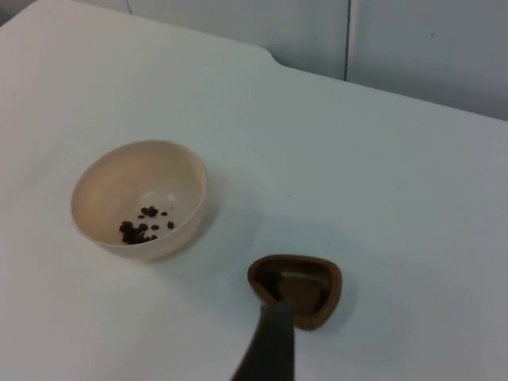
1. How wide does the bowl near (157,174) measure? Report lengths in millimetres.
144 millimetres
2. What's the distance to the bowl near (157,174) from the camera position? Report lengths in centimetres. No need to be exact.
57 centimetres
